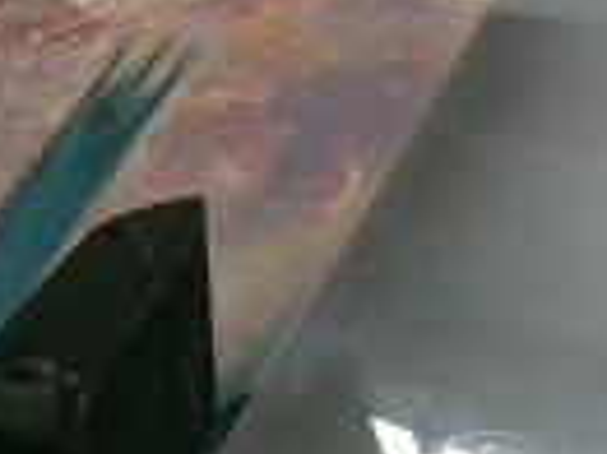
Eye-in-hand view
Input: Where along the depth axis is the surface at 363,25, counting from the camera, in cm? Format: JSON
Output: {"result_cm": 13.3}
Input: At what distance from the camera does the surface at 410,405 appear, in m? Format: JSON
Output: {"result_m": 0.141}
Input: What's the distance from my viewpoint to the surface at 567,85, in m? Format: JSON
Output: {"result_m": 0.149}
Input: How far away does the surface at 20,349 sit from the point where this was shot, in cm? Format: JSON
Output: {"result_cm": 7.2}
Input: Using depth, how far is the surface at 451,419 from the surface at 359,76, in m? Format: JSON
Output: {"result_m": 0.048}
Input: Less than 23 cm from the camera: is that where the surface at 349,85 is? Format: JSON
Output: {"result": true}
